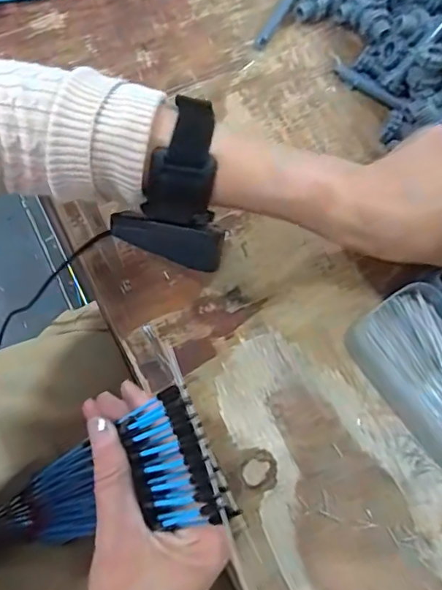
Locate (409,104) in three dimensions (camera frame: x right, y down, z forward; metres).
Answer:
(0.142, -0.148, 0.412)

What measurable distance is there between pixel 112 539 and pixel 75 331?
211 millimetres

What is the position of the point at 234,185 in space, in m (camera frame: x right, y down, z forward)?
(0.006, -0.059, 0.274)

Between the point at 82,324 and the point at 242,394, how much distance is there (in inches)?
6.44

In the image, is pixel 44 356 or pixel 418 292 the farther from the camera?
pixel 44 356

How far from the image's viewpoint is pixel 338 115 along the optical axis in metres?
0.432

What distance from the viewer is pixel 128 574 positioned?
24.8 centimetres

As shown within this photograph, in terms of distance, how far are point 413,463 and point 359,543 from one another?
0.061 m

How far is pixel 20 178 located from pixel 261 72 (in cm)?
24.8

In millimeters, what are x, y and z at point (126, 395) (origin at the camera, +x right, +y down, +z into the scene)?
(-52, 53, 272)

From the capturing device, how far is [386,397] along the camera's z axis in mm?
353

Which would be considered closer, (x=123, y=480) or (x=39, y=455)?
(x=123, y=480)

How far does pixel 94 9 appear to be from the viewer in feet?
1.400

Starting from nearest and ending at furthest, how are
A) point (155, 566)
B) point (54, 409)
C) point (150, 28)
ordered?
point (155, 566), point (54, 409), point (150, 28)

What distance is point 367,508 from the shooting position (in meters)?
0.345

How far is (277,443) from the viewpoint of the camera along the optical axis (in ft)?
1.123

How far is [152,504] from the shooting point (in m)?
0.258

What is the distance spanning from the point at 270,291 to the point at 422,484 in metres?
0.152

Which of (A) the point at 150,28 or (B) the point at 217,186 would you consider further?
(A) the point at 150,28

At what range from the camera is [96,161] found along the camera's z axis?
262 mm

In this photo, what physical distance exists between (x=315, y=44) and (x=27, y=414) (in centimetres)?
39.5

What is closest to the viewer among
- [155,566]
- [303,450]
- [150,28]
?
[155,566]

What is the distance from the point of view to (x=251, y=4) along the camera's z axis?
454mm
